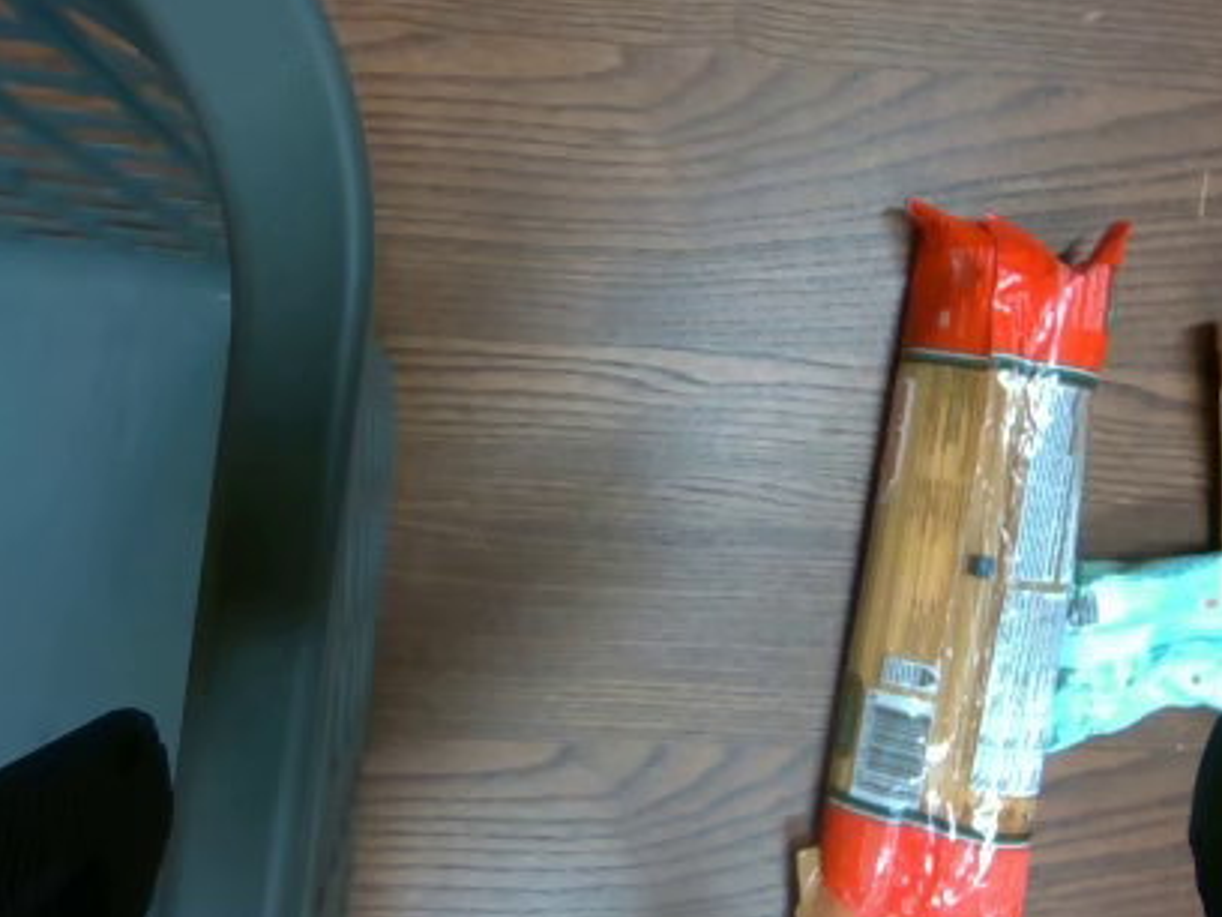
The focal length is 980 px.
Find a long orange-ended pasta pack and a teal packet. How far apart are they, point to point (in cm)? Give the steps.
Long orange-ended pasta pack: at (912, 870), depth ≈ 37.8 cm
Teal packet: at (1172, 645), depth ≈ 38.9 cm
Gap across the image ≈ 13.7 cm
Depth gap = 38.9 - 37.8 = 1.1 cm
Total distance = √(gap across the image² + depth gap²) = √(13.7² + 1.1²) = 13.7 cm
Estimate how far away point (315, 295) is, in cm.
13.0
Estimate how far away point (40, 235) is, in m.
0.353
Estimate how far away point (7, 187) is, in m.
0.291
